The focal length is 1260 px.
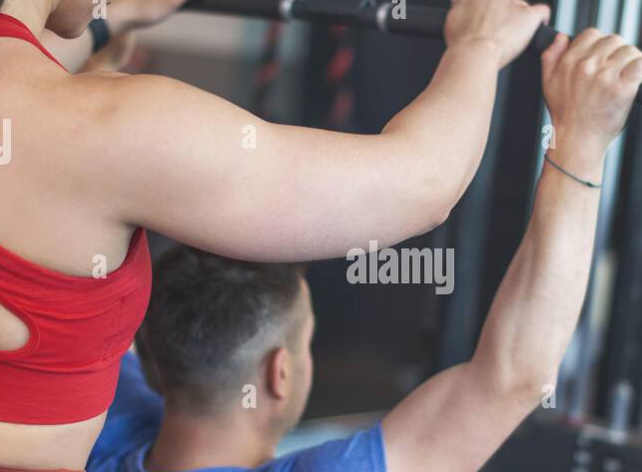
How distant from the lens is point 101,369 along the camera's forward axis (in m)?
1.01

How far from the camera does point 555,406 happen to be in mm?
2298

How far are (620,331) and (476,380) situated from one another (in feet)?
4.38

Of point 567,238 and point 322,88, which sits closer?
point 567,238

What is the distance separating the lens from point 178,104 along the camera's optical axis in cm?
92

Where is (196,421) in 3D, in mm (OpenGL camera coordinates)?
(-128, -191, -1297)

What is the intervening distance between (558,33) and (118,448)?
0.64 m

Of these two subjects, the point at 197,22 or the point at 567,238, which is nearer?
the point at 567,238

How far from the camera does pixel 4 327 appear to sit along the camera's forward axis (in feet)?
3.12

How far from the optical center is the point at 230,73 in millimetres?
6622

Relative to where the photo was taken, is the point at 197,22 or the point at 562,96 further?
the point at 197,22

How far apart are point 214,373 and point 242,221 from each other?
38 cm

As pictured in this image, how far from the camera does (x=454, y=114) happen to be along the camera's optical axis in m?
1.06

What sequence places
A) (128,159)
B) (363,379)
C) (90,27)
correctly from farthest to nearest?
(363,379)
(90,27)
(128,159)

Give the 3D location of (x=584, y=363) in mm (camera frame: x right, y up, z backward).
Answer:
(448, -217, -2117)

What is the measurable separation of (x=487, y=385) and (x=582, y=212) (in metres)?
0.19

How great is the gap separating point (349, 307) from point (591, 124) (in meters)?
5.64

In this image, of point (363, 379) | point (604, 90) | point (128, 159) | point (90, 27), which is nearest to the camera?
point (128, 159)

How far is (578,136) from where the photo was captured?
3.83 ft

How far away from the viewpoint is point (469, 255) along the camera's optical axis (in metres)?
2.11

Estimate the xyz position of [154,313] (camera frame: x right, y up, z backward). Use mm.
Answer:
(-173, -82, -1328)

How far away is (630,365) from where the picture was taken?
8.12 ft

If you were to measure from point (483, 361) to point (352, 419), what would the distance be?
4.44 meters
